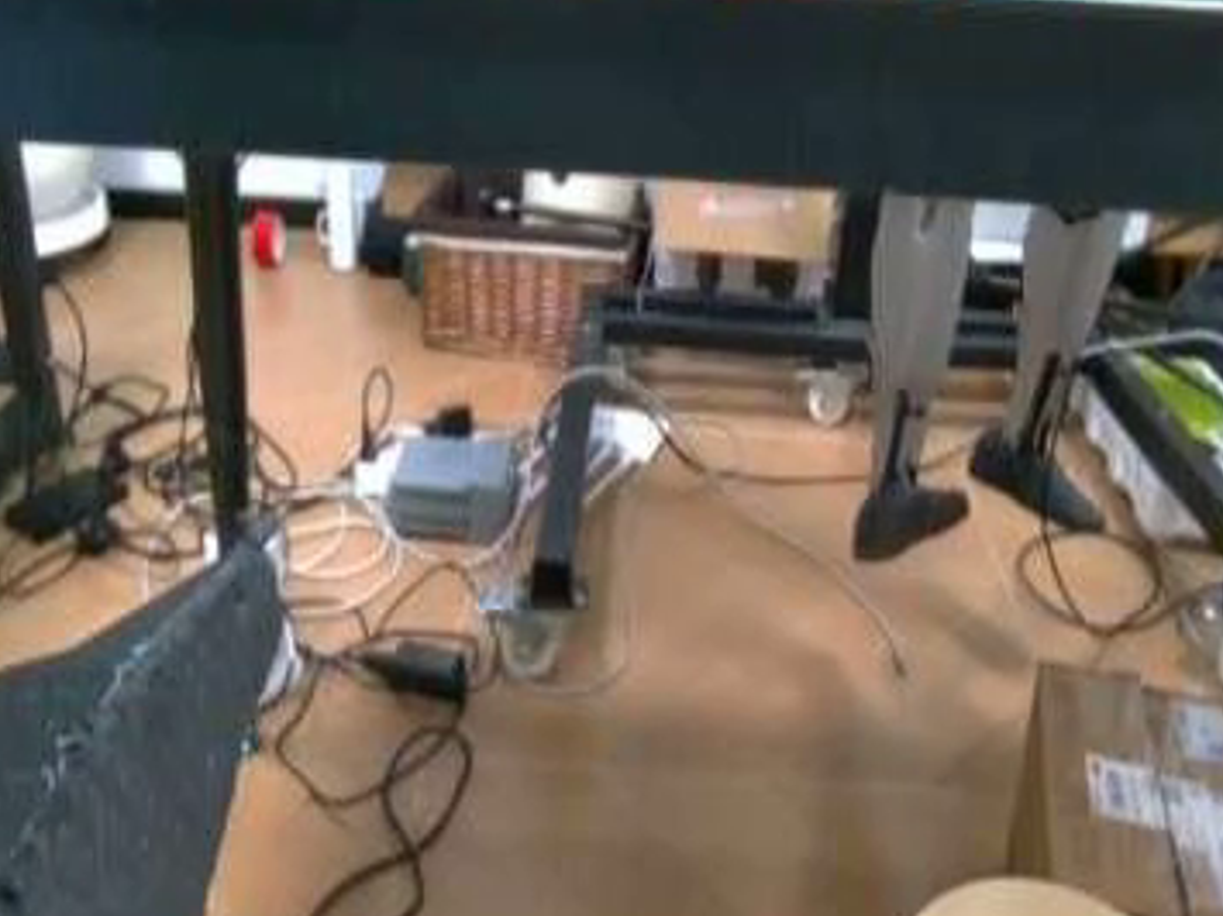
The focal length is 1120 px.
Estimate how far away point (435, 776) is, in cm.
132.0
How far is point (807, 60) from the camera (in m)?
0.284
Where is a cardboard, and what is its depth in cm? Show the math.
Location: (701, 218)
Edge pixels: (657, 215), (836, 227)
Size in the image = √((836 - 657)² + (227 - 215)²) = 179 px
Actual size ≈ 33.9 cm
Distance from the camera = focal length · actual size / size in the image = 1120 · 33.9 / 179 = 212.1 cm
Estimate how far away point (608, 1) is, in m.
0.279
